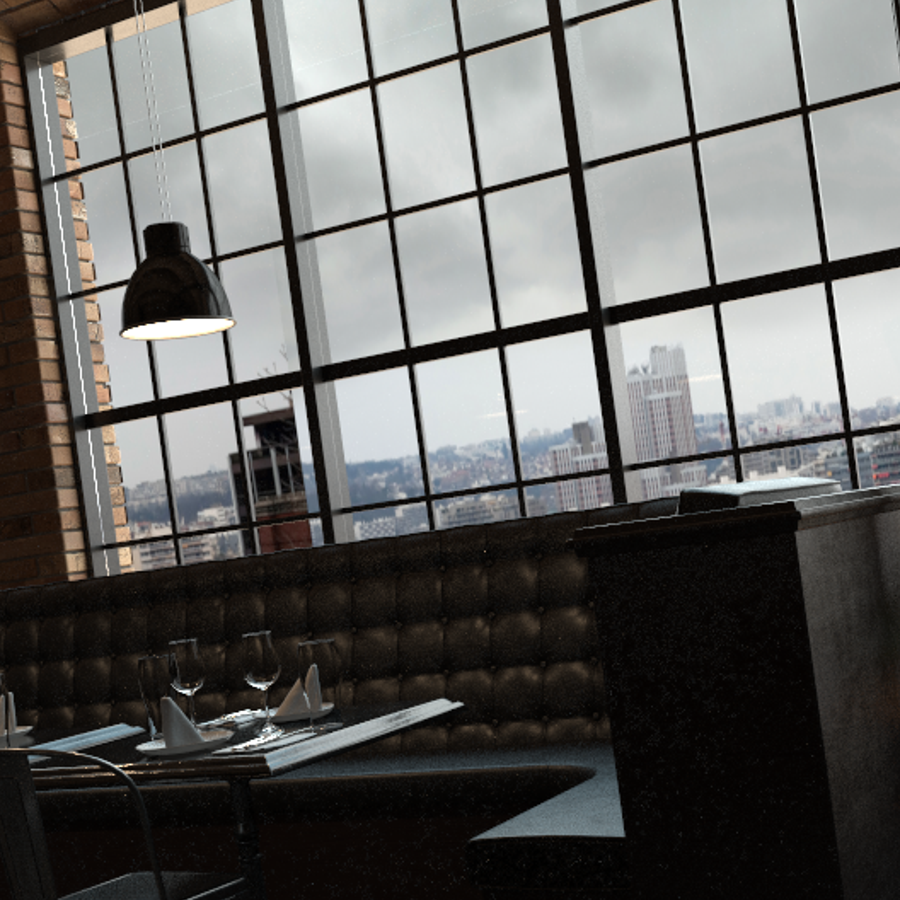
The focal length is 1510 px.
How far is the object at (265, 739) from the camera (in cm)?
348.5
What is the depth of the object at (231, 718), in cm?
410.6
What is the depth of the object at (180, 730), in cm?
361.1
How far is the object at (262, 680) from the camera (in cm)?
374.0
